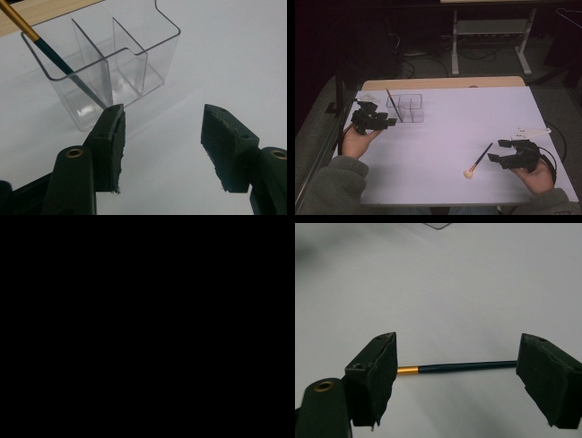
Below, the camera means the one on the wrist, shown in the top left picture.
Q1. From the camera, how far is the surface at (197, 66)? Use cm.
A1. about 28.3 cm

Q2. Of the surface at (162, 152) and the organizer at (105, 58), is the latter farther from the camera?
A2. no

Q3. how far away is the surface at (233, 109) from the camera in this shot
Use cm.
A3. about 25.4 cm

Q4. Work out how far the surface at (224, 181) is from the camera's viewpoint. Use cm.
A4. about 7.8 cm

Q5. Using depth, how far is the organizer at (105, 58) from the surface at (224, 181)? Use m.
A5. about 0.115 m

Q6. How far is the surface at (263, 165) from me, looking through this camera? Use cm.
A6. about 6.3 cm

